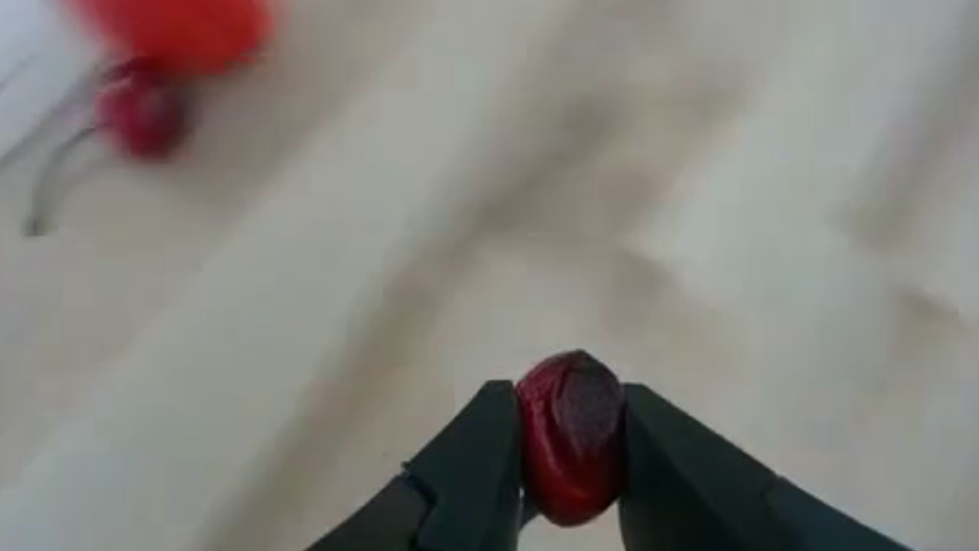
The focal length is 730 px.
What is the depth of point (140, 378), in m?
0.174
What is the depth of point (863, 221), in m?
0.210
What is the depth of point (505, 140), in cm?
19.8
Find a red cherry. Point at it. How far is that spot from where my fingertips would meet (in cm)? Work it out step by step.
Where the fingertips would meet: pixel (564, 415), depth ≈ 11.0 cm
Red cherry: pixel (568, 392), depth ≈ 9.9 cm
Forward = object depth - fingertip depth = 9.9 - 11.0 = -1.1 cm
Right of the fingertips ≈ 0.0 cm
Down from the fingertips ≈ -0.5 cm
Total distance = √(forward² + right² + down²) = √((-1.1)² + 0.0² + (-0.5)²) = 1.2 cm
